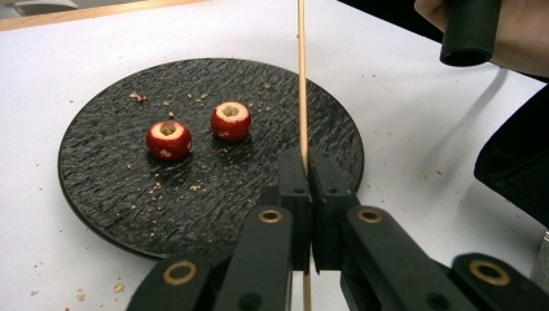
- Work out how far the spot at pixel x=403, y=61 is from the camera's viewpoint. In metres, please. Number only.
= 0.375
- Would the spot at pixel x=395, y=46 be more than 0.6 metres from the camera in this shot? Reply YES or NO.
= NO
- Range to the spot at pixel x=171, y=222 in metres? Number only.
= 0.157
